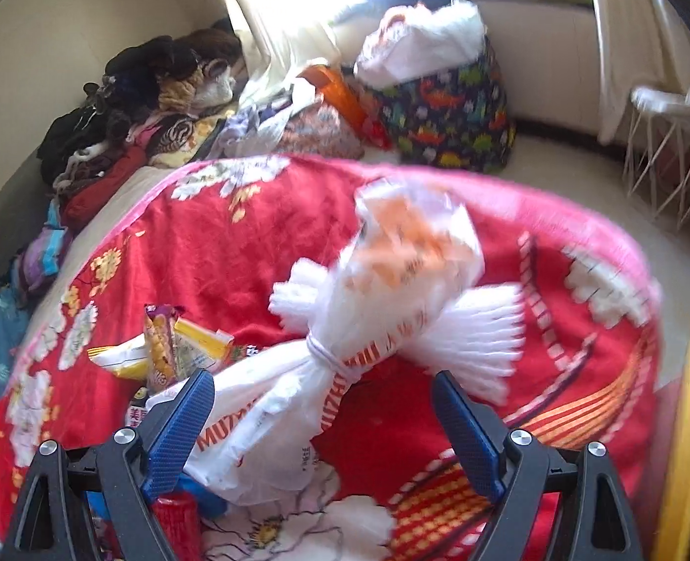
How much farther from the viewer is the spot at pixel [543, 130] than the dinosaur-print bag at pixel [448, 113]?
A: 7.0 centimeters B: 3.3 centimeters C: 1.5 centimeters D: 15.1 centimeters

D: 15.1 centimeters

Find the distance between the spot at pixel [413, 533] and the camera.
A: 28.6 centimeters B: 49.1 centimeters C: 16.6 centimeters D: 9.7 centimeters

D: 9.7 centimeters

Work out whether the spot at pixel [505, 94] or the spot at pixel [224, 48] is the more distant one.
A: the spot at pixel [224, 48] B: the spot at pixel [505, 94]

A: the spot at pixel [224, 48]

